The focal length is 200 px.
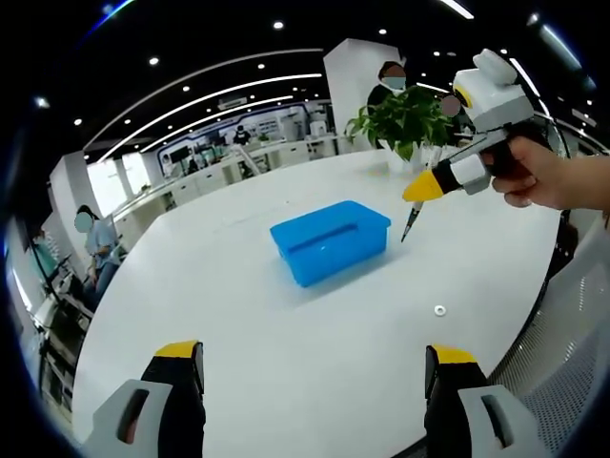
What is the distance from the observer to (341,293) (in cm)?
26.6

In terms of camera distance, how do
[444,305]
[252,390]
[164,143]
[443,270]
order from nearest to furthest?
[252,390], [444,305], [443,270], [164,143]

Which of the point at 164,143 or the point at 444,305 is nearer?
the point at 444,305

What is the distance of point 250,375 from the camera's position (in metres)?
0.182

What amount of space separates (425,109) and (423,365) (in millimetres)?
696

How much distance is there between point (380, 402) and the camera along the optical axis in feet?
0.459

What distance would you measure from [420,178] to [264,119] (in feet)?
17.726

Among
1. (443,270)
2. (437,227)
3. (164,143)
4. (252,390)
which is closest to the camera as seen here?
(252,390)

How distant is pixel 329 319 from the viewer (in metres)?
0.234

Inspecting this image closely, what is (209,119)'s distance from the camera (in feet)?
12.953

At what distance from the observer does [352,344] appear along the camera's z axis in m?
0.200

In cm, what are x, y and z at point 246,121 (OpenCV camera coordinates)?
(-179.5, -320.8, 421.9)

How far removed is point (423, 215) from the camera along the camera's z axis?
399 millimetres

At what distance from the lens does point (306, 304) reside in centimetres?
25.9

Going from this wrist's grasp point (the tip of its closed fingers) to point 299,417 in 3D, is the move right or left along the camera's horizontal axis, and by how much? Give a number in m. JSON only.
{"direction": "left", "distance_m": 0.019}

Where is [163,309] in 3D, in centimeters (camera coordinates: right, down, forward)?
(-28.4, 11.7, 28.2)

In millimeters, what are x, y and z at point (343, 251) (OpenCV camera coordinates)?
(38, 7, 281)

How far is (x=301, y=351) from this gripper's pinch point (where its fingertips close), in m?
0.106

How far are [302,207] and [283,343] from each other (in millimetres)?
382

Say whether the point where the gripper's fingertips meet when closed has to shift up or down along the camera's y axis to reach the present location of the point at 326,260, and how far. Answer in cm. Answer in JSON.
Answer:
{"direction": "up", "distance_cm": 3.9}

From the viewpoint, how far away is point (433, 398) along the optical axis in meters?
0.055

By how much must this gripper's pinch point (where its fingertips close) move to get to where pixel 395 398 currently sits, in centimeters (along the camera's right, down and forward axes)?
(7.1, 8.4, 2.4)

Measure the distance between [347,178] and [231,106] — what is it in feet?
17.070

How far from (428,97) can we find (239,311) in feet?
2.599

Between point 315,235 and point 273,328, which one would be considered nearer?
point 273,328

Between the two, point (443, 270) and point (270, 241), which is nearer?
point (443, 270)

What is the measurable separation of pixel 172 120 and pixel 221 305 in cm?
602.9
